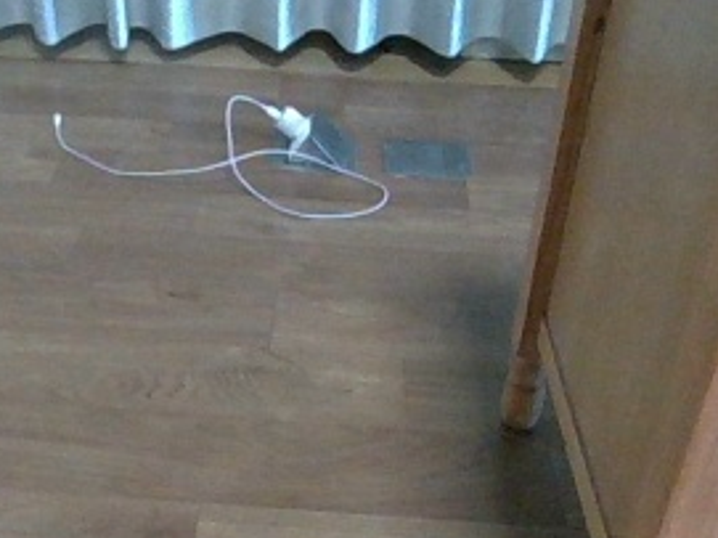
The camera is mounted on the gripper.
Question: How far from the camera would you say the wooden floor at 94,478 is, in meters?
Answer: 0.886

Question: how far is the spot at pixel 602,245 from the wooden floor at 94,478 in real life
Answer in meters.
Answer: 0.466

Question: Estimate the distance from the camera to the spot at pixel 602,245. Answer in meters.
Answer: 0.718

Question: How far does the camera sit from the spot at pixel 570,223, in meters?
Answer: 0.821

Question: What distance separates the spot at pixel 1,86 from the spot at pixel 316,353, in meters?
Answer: 0.836

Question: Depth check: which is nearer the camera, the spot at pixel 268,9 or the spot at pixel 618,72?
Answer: spot at pixel 618,72

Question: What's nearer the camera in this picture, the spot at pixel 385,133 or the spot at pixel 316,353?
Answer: spot at pixel 316,353

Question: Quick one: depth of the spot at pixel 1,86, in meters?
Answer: 1.620

